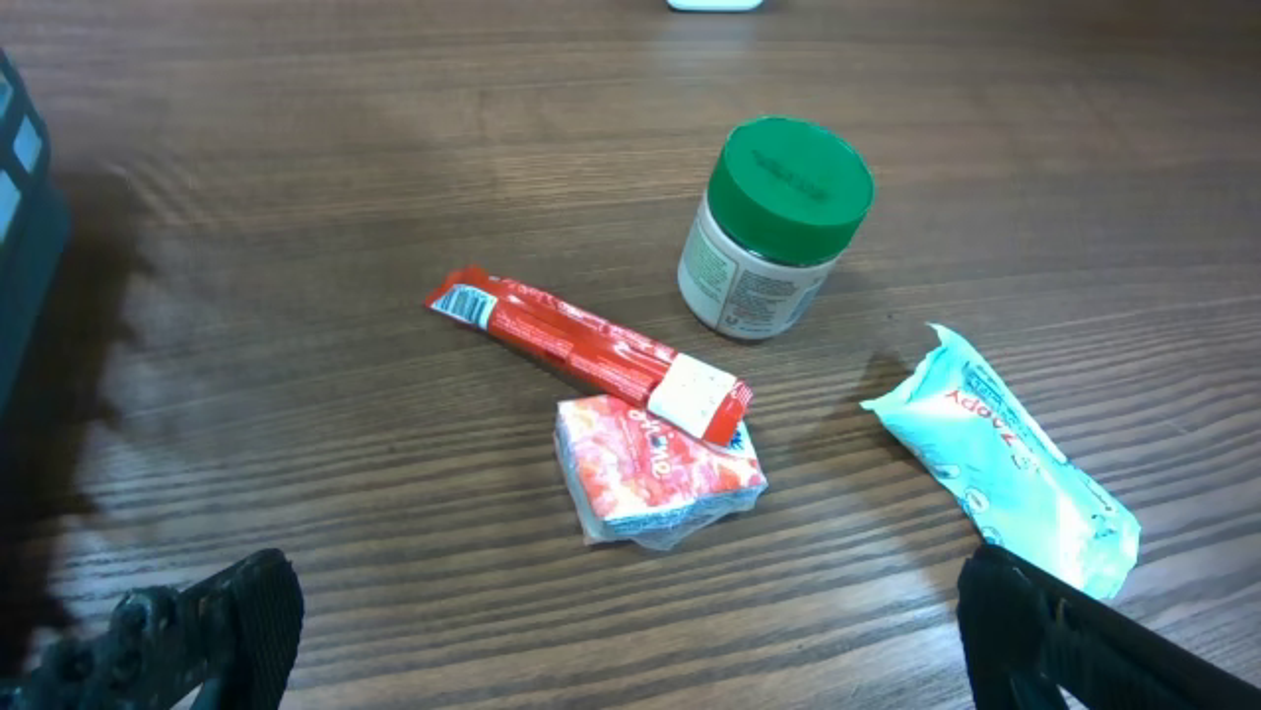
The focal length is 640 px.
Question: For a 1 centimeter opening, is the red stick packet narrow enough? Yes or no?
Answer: No

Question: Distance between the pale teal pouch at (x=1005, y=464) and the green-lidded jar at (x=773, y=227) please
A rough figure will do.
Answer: 14 centimeters

